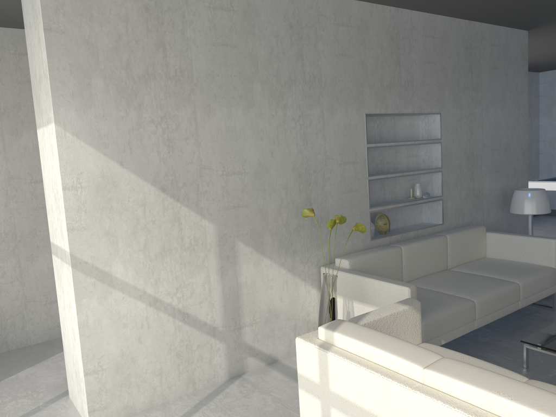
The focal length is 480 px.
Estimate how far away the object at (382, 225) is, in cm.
401.0
